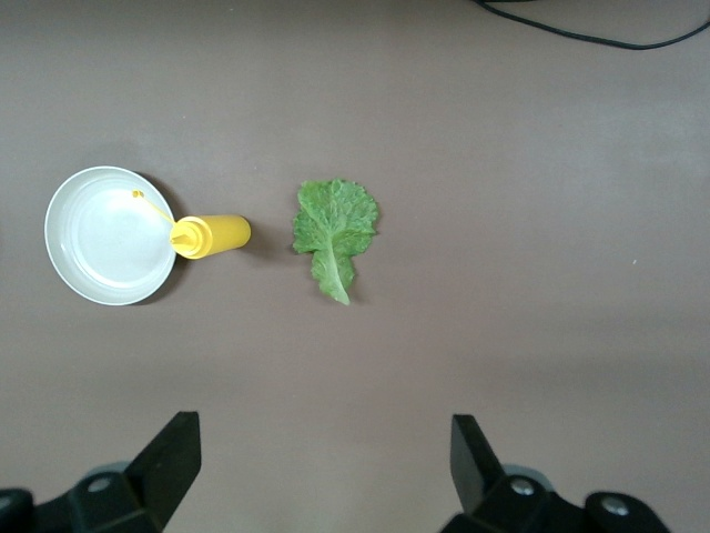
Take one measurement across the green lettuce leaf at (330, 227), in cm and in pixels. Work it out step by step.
True size ≈ 14.0 cm
Endpoints: (312, 276), (349, 181)
Size in pixels = √((349 − 312)² + (276 − 181)²) = 102 px
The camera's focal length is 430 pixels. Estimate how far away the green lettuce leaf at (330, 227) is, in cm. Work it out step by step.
Depth = focal length × true size ÷ size in pixels = 430 × 14.0 ÷ 102 = 59.0 cm
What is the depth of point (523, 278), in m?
0.586
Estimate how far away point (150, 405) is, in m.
0.662
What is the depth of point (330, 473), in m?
0.650
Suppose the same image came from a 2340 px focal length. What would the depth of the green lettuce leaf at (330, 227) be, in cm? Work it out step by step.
Depth = focal length × true size ÷ size in pixels = 2340 × 14.0 ÷ 102 = 321.2 cm
